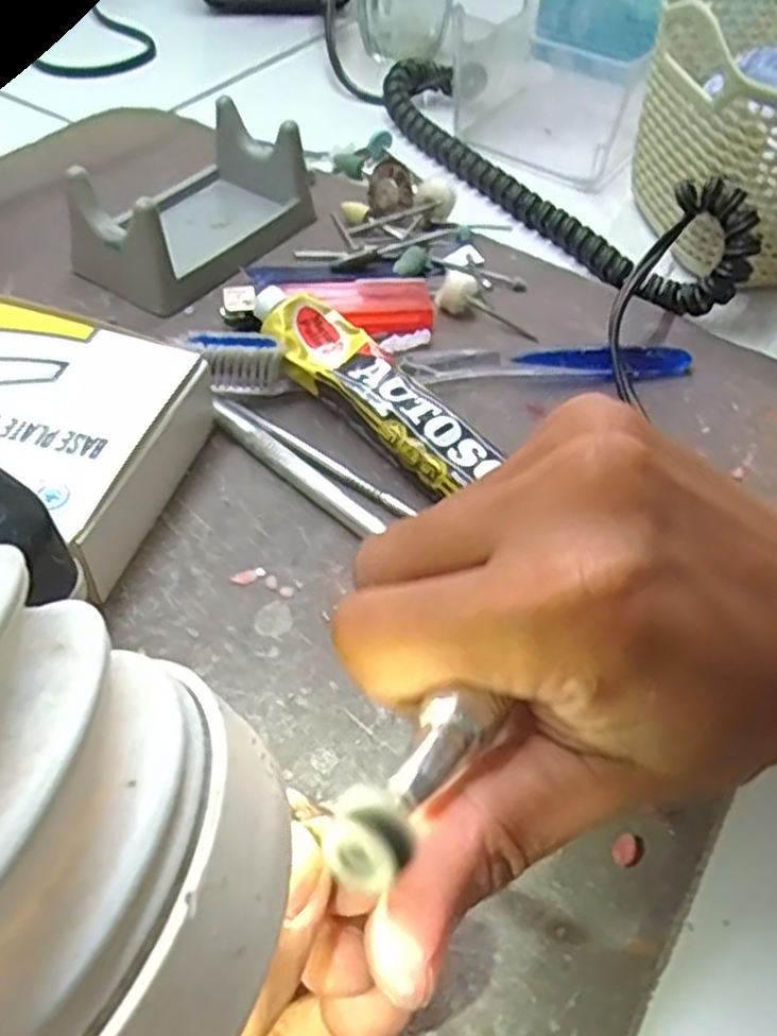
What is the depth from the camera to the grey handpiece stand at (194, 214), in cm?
33.1
